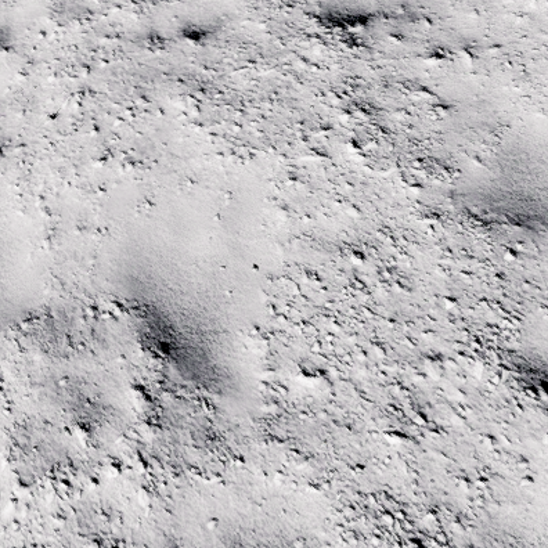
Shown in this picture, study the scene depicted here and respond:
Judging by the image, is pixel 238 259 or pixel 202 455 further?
pixel 238 259

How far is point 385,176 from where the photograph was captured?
10.9 ft

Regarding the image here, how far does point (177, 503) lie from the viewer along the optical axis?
107 inches

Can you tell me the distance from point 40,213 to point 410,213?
289 centimetres

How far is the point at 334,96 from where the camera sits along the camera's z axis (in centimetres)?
359

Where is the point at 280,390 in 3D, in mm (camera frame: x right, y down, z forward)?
(19, 720, 2898)

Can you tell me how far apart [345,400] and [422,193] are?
1542mm

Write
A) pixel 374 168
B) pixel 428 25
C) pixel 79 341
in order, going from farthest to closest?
pixel 428 25
pixel 374 168
pixel 79 341

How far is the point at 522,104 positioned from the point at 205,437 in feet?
10.8

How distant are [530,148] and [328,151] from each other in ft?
4.61

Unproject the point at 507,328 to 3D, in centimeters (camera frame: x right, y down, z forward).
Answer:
(140, 31, 295)

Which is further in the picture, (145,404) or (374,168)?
(374,168)

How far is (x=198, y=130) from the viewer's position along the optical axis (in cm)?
357

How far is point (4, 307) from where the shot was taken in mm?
3214

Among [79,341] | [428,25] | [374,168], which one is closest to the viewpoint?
[79,341]

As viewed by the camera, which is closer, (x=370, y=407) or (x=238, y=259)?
(x=370, y=407)

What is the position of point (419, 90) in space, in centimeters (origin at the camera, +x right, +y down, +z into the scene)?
(114, -147, 355)

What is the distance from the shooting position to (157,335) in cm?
304

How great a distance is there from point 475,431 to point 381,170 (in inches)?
70.0

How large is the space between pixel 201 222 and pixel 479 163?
2057mm

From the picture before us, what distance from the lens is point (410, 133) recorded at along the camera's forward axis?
11.2 feet

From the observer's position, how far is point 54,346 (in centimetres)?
308

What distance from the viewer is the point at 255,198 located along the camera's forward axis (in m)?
3.33
